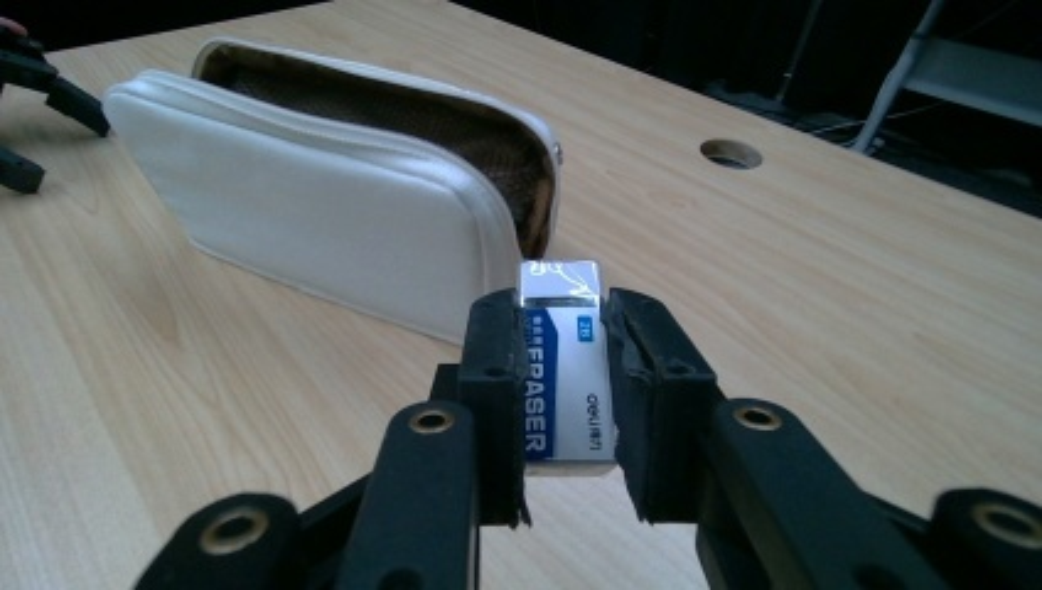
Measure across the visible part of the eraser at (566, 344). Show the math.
True span ~ 3.4 cm
Opposite edges: (563, 262), (572, 461)
Span in the image = sqrt((572 - 563)**2 + (461 - 262)**2) = 199 px
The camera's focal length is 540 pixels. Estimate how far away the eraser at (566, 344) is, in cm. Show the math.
Depth = focal length * true span / span in the image = 540 * 3.4 / 199 = 9.2 cm
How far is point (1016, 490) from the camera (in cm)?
22.5
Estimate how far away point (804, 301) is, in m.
0.305
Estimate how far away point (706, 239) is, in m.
0.343
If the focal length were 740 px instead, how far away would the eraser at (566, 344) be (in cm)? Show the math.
Depth = focal length * true span / span in the image = 740 * 3.4 / 199 = 12.6 cm
